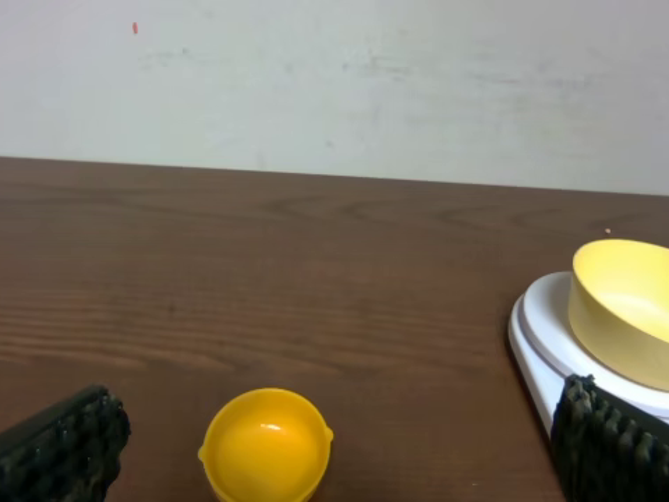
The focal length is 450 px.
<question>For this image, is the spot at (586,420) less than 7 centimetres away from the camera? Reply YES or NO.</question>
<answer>NO</answer>
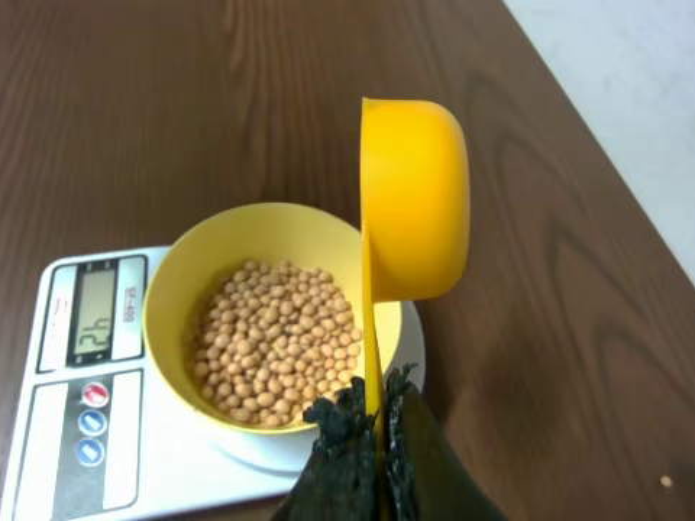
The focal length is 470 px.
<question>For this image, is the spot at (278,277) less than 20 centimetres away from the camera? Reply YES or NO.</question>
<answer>NO</answer>
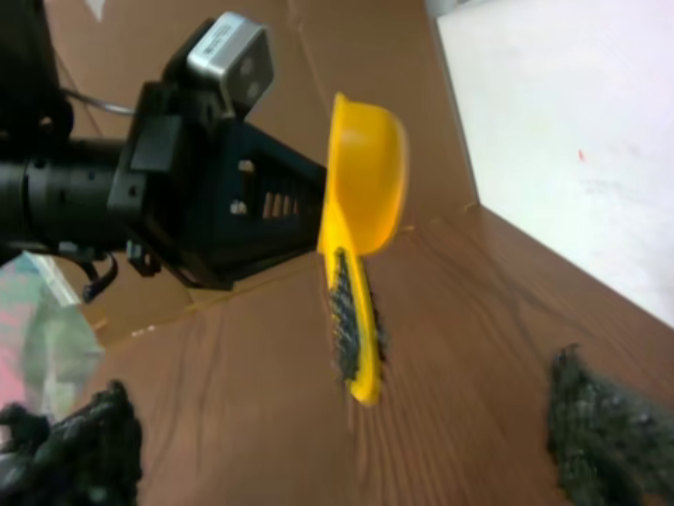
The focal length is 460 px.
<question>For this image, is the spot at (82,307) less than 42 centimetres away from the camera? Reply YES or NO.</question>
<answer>NO</answer>
